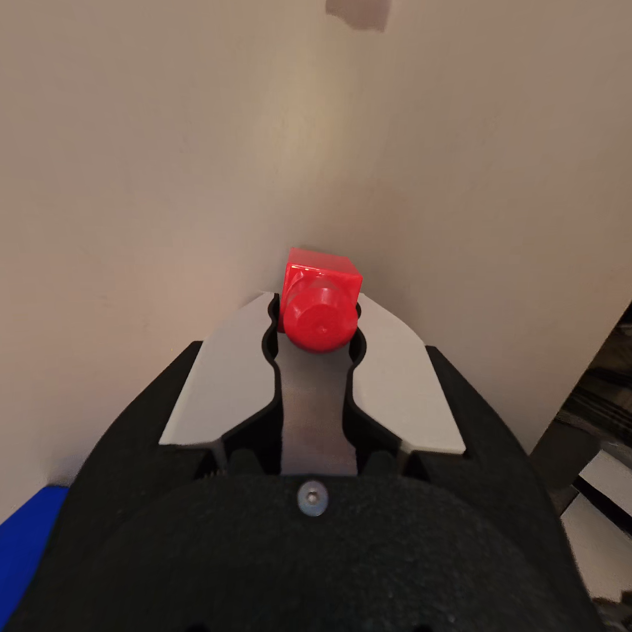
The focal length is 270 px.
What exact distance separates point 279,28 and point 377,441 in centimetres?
19.3

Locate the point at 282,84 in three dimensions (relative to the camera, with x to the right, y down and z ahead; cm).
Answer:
(-1.8, -12.3, 14.1)

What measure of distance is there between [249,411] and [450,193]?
0.172 m

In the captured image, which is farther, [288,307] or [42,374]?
[42,374]

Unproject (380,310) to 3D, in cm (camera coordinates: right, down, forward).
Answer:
(2.7, -0.2, 11.1)

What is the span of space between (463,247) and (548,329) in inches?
3.91

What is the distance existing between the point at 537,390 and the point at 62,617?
28.3 centimetres

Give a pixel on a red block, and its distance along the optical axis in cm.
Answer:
(321,301), 8.9 cm

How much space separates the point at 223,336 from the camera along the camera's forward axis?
9.4cm

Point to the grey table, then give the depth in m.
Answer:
[171, 171], 0.149 m

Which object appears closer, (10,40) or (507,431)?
(507,431)

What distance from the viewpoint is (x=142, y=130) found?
14.2 cm

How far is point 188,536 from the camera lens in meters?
0.044

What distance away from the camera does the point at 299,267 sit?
104 millimetres

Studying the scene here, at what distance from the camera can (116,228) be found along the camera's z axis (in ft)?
0.510

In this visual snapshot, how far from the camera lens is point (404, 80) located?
14.5 cm

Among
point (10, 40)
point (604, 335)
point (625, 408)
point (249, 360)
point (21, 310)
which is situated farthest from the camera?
point (625, 408)

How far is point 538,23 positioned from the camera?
0.468ft

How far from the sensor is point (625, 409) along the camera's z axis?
27.3 centimetres
